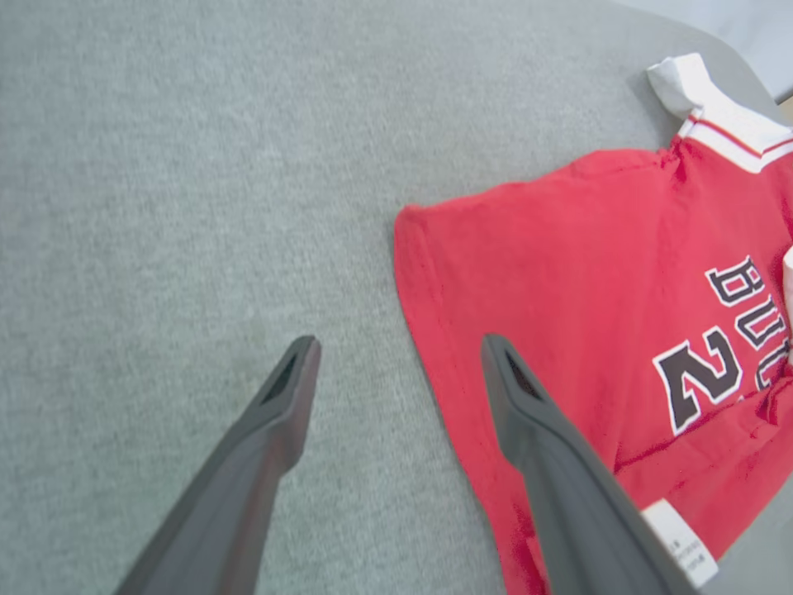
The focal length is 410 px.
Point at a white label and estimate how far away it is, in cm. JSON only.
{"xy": [667, 517], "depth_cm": 16.0}
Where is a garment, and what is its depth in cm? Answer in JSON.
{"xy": [690, 321], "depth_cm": 22.5}
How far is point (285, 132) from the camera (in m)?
0.167
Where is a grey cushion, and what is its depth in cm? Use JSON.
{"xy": [201, 141], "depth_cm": 15.3}
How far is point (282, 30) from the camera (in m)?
0.188
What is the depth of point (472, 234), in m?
0.171
